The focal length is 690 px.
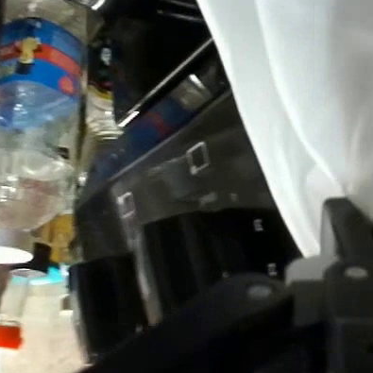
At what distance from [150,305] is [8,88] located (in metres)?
0.30

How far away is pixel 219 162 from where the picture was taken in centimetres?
29.4

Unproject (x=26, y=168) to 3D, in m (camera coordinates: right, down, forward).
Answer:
(-0.118, -0.013, 0.525)

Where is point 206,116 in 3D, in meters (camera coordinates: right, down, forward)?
(0.009, -0.031, 0.302)

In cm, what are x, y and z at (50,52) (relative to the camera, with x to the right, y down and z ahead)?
(-10.0, -10.0, 52.3)

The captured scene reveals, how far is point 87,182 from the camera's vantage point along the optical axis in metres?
0.42

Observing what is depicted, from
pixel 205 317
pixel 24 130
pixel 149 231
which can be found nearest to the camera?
pixel 205 317

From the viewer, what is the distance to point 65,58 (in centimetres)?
53.2

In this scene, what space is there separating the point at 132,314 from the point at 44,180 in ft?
0.75

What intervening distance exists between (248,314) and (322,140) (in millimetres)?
63

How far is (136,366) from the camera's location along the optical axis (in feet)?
0.34

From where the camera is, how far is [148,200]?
0.34 meters

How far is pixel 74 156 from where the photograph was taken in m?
0.56

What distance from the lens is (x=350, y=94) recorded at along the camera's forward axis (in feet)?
0.54

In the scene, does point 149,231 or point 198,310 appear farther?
point 149,231

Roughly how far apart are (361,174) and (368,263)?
0.117 feet

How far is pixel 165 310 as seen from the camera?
266 mm

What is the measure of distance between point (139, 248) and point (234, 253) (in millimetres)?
39

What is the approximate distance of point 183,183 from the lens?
0.32 metres

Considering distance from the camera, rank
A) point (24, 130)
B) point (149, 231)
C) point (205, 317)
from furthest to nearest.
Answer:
point (24, 130)
point (149, 231)
point (205, 317)

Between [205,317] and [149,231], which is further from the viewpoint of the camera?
[149,231]

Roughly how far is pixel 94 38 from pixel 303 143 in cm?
40.5

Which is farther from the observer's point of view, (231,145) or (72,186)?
(72,186)
